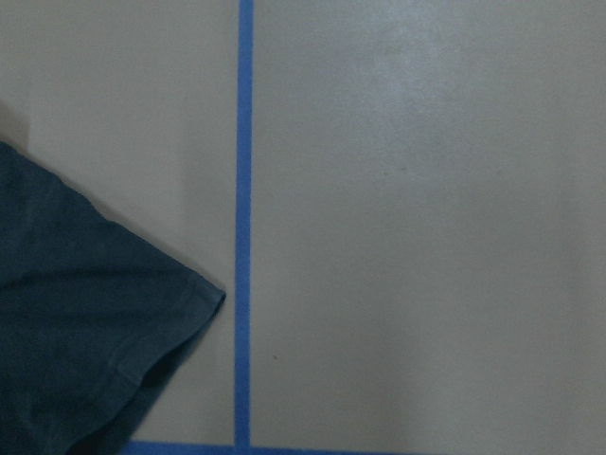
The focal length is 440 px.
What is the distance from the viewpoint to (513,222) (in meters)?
0.26

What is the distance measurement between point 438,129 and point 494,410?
0.550ft

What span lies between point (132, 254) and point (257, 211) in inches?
3.42

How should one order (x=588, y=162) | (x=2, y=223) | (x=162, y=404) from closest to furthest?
1. (x=588, y=162)
2. (x=162, y=404)
3. (x=2, y=223)

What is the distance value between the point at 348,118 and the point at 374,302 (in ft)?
0.38

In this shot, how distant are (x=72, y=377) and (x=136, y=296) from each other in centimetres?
6.6

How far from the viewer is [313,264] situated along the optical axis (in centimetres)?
27.1

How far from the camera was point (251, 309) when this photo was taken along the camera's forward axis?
0.27 m

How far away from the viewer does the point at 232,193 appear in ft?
0.93

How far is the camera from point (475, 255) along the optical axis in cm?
25.9

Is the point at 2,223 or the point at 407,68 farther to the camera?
the point at 2,223

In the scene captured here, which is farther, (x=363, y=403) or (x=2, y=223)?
(x=2, y=223)

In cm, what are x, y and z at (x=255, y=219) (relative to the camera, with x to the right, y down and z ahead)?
(-3.1, -0.4, 27.9)

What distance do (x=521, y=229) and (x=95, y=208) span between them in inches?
10.62

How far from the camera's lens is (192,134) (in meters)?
0.29

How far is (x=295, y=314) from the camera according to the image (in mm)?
270

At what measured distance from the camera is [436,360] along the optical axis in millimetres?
256

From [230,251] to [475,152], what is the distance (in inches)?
6.42

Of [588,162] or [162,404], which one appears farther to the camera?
[162,404]

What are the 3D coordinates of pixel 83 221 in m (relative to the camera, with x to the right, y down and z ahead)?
(-0.146, -0.003, 0.290)

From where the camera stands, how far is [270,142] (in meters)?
0.28

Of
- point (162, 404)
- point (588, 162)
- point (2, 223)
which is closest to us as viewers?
point (588, 162)

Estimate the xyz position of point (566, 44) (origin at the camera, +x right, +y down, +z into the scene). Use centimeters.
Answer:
(15.9, -11.0, 26.3)
